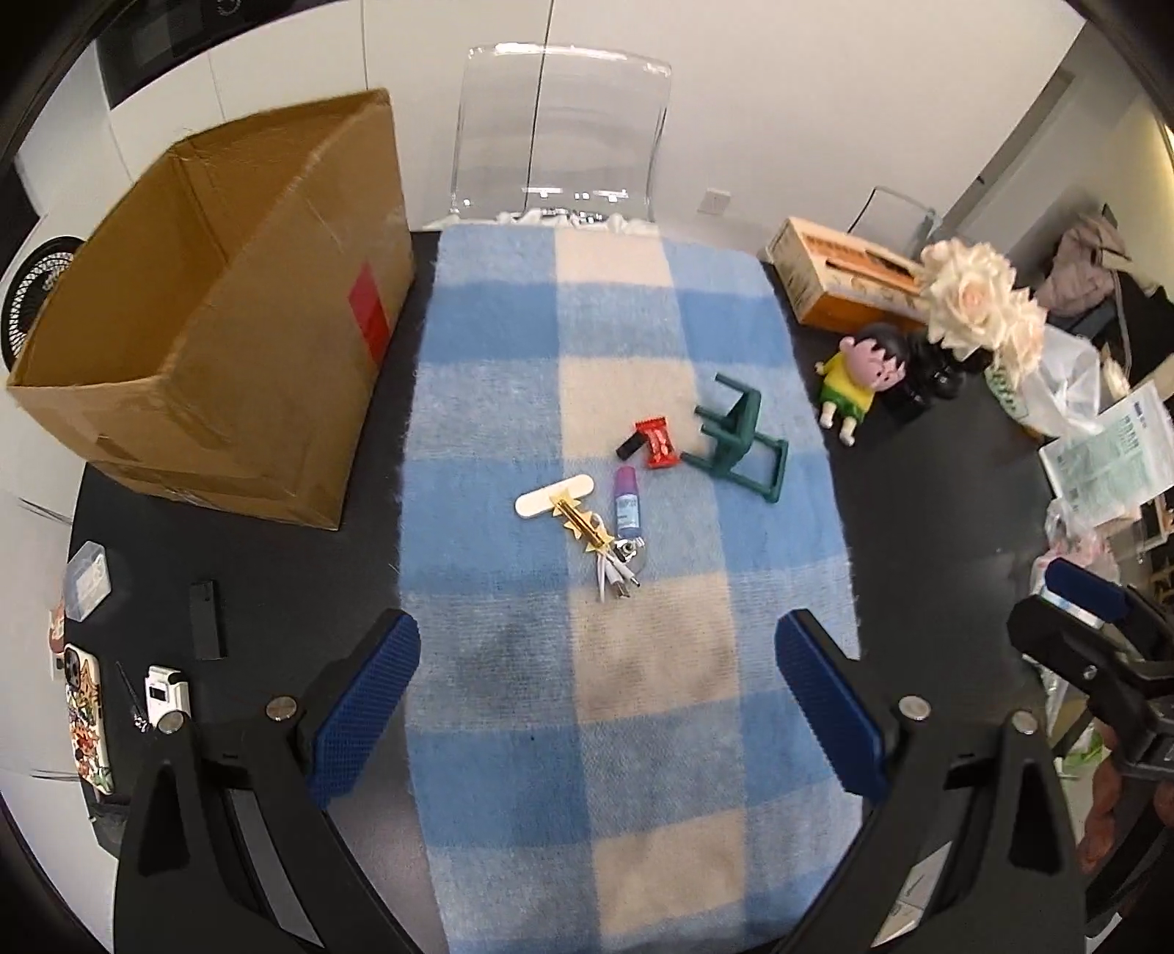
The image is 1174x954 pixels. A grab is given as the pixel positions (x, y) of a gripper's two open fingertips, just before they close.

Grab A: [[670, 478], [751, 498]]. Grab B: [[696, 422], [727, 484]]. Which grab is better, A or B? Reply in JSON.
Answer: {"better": "B", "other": "misses"}

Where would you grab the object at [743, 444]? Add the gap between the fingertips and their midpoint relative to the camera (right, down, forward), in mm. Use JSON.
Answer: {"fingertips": [[693, 387], [743, 469]], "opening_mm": 80, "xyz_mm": [98, -46, 357]}

